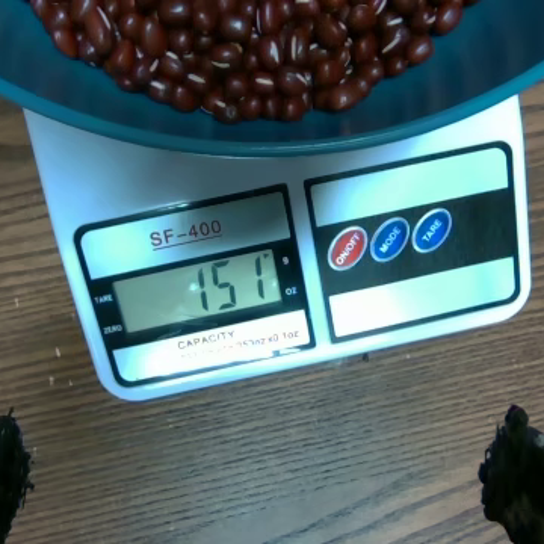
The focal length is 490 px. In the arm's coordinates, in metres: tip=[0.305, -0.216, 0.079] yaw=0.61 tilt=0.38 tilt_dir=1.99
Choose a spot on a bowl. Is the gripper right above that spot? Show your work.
Bowl: pixel (516, 38)
Spot straight below the gripper: (248, 355)
Offset right in the picture ≈ 0.046 m
Offset up in the picture ≈ 0.079 m
Picture right, in the arm's axes = (cos(yaw), sin(yaw)) = (cos(0.61), sin(0.61)) = (0.820, 0.573)
Picture up, in the arm's axes = (-sin(yaw), cos(yaw)) = (-0.573, 0.820)
Move = offset right × picture right + offset up × picture up = 0.046 × (0.820, 0.573) + 0.079 × (-0.573, 0.820) = (-0.008, 0.091) m
New position = tip + move = (0.305, -0.216) + (-0.008, 0.091) = (0.297, -0.125) m
Length of the move = √((-0.008)² + 0.091²) = 0.091 m
Lined up (within 0.02 m)? 0.091 ≥ 0.02, so no
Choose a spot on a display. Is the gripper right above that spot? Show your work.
Display: pixel (221, 286)
Spot straight below the gripper: (248, 355)
Offset right in the picture ≈ -0.009 m
Offset up in the picture ≈ 0.024 m
Picture right, in the arm's axes = (cos(yaw), sin(yaw)) = (cos(0.61), sin(0.61)) = (0.820, 0.573)
Picture up, in the arm's axes = (-sin(yaw), cos(yaw)) = (-0.573, 0.820)
Move = offset right × picture right + offset up × picture up = -0.009 × (0.820, 0.573) + 0.024 × (-0.573, 0.820) = (-0.021, 0.015) m
New position = tip + move = (0.305, -0.216) + (-0.021, 0.015) = (0.284, -0.201) m
Length of the move = √((-0.021)² + 0.015²) = 0.026 m
Lined up (within 0.02 m)? 0.026 ≥ 0.02, so no
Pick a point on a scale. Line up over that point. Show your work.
Scale: pixel (257, 266)
Spot straight below the gripper: (248, 355)
Offset right in the picture ≈ 0.002 m
Offset up in the picture ≈ 0.030 m
Picture right, in the arm's axes = (cos(yaw), sin(yaw)) = (cos(0.61), sin(0.61)) = (0.820, 0.573)
Picture up, in the arm's axes = (-sin(yaw), cos(yaw)) = (-0.573, 0.820)
Move = offset right × picture right + offset up × picture up = 0.002 × (0.820, 0.573) + 0.030 × (-0.573, 0.820) = (-0.016, 0.026) m
New position = tip + move = (0.305, -0.216) + (-0.016, 0.026) = (0.289, -0.190) m
Length of the move = √((-0.016)² + 0.026²) = 0.031 m
Already lined up (within 0.02 m)? 0.031 ≥ 0.02, so no
